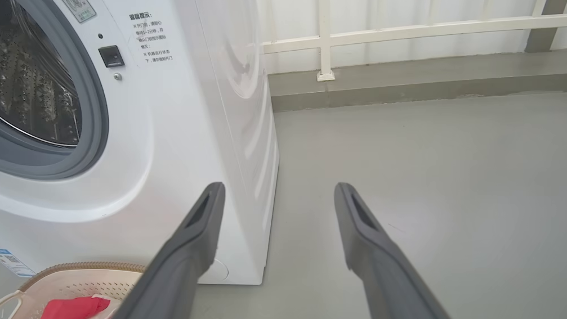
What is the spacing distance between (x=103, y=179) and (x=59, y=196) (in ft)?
0.359

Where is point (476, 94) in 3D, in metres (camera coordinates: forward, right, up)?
(1.126, 0.766, 0.260)

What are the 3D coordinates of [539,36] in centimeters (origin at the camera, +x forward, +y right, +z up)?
(118.2, 108.1, 52.1)

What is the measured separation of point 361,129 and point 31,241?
984mm

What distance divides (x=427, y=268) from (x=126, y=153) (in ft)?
1.941

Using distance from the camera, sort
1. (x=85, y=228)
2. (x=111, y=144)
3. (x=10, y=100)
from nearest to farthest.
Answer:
(x=111, y=144)
(x=85, y=228)
(x=10, y=100)

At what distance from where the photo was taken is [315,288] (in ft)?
1.816

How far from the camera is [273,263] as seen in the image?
609 millimetres

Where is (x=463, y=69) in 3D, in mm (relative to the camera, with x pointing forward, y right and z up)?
(1187, 750, 377)

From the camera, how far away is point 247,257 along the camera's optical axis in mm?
483

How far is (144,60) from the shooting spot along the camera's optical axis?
28.5 centimetres

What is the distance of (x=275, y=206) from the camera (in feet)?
2.478

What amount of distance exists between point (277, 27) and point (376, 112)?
1.849ft

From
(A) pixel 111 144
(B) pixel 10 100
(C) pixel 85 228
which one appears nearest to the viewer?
(A) pixel 111 144

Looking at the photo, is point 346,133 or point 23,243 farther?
point 346,133

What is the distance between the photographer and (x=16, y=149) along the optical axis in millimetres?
443

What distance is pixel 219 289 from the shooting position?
1.871ft

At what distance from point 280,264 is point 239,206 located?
0.254m

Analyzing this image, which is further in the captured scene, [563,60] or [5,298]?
[563,60]

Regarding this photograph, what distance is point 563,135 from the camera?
2.855 ft

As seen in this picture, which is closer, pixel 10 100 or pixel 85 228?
pixel 85 228

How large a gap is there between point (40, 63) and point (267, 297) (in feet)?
2.577

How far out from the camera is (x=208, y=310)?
53.4 cm
